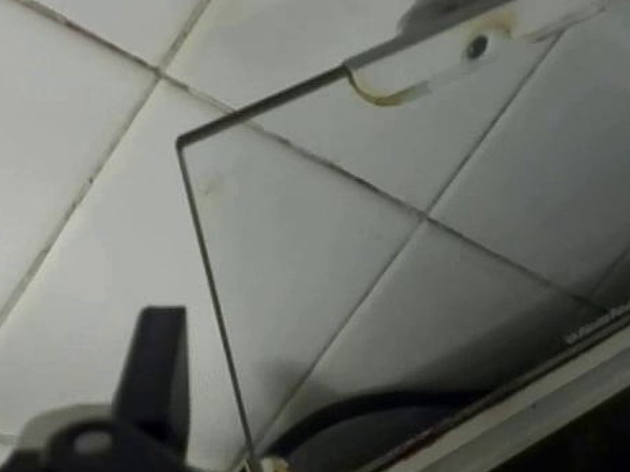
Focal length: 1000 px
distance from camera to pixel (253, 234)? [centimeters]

Roughly 28.1cm.

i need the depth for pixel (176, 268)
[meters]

About 0.273m from the camera.

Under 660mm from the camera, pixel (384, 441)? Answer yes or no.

yes

